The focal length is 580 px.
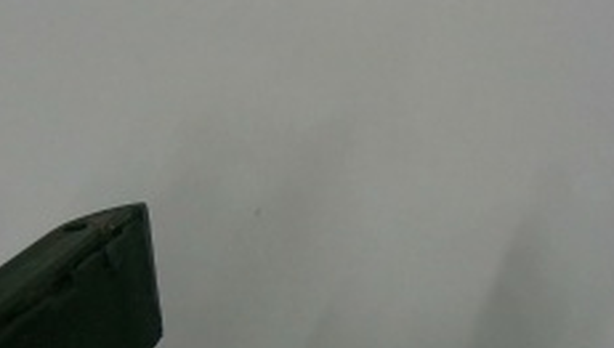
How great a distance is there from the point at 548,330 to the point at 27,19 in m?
0.176

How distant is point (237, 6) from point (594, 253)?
134mm

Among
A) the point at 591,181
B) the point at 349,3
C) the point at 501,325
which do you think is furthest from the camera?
the point at 349,3

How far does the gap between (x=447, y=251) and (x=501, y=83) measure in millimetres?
62

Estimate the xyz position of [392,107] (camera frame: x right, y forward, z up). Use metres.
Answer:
(0.026, 0.175, 0.020)

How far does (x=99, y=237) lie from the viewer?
82 millimetres

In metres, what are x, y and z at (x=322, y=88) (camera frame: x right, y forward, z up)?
(0.006, 0.178, 0.026)

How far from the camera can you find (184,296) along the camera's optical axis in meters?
0.146

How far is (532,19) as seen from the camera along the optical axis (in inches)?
7.66

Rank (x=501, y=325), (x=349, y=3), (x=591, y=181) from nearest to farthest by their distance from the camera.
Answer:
(x=501, y=325)
(x=591, y=181)
(x=349, y=3)

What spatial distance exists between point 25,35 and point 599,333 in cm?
18.5

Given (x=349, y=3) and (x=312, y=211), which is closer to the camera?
(x=312, y=211)

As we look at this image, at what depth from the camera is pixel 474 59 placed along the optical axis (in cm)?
18.5

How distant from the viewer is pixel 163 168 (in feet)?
0.537

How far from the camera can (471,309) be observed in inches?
5.69

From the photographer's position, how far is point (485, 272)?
0.150m

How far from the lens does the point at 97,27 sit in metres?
0.188

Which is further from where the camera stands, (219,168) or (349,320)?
(219,168)

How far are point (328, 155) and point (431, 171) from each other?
30mm

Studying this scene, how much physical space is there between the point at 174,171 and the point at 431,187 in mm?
71

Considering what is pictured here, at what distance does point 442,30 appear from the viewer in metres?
0.191

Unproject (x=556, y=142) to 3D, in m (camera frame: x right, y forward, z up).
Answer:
(0.077, 0.170, 0.010)
